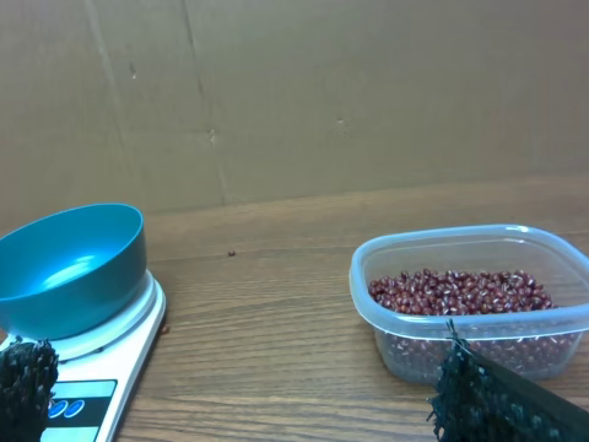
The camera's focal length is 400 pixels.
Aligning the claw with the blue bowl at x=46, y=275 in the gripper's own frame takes 22.5cm to the left and 16.4cm down.
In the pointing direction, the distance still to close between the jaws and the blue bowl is 29.4cm.
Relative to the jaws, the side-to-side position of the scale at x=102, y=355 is 12.9cm to the left.
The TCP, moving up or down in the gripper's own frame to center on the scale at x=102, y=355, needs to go 17.8cm down.
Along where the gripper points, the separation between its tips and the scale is 19.0cm.
